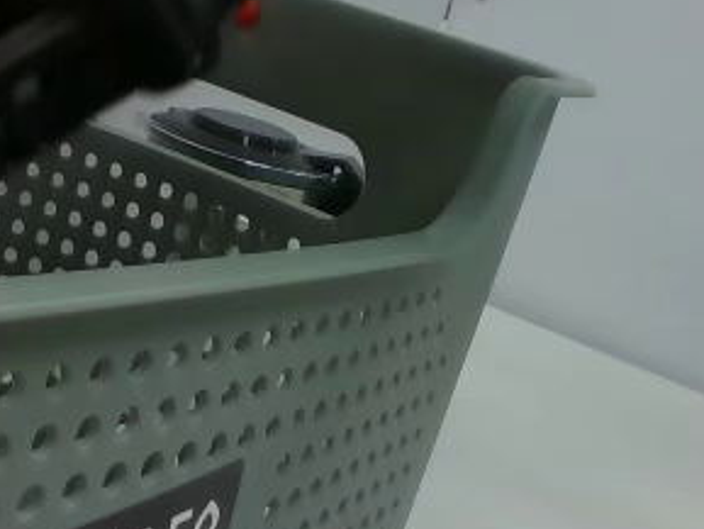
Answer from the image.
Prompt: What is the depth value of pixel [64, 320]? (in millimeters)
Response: The camera is 212 mm from pixel [64, 320].

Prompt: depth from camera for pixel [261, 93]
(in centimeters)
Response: Depth: 46 cm.

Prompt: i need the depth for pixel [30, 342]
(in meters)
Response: Around 0.21 m.

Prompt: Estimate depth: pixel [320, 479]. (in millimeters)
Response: Roughly 324 mm.

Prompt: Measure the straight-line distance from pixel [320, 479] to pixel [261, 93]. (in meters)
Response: 0.17 m or so.

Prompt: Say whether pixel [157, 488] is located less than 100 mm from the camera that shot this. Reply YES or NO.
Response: NO

